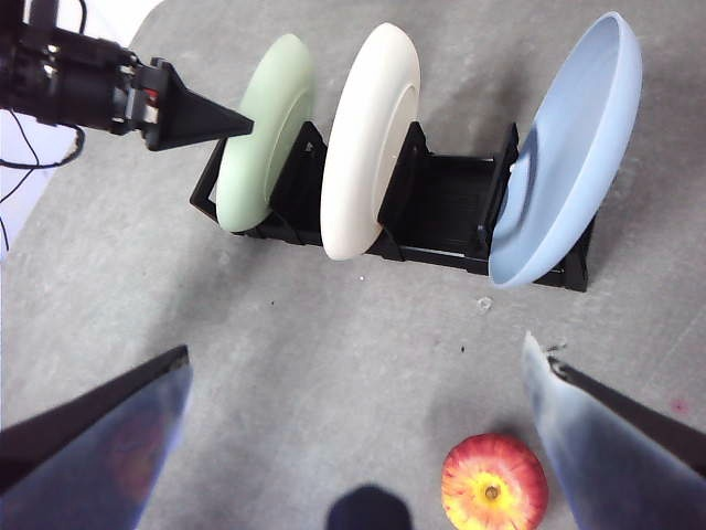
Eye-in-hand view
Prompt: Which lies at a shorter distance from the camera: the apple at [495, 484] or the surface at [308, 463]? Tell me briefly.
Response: The apple at [495, 484], it seems.

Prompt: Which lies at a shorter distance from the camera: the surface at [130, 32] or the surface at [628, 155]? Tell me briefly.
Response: The surface at [628, 155], it seems.

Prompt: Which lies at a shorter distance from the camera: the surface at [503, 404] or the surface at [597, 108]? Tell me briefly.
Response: The surface at [597, 108], it seems.

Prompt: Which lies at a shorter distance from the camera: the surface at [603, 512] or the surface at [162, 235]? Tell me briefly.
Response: The surface at [603, 512], it seems.

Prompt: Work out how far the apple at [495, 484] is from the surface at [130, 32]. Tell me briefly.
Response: roughly 1.066m

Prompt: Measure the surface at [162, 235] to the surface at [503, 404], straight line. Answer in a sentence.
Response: They're about 0.487m apart.

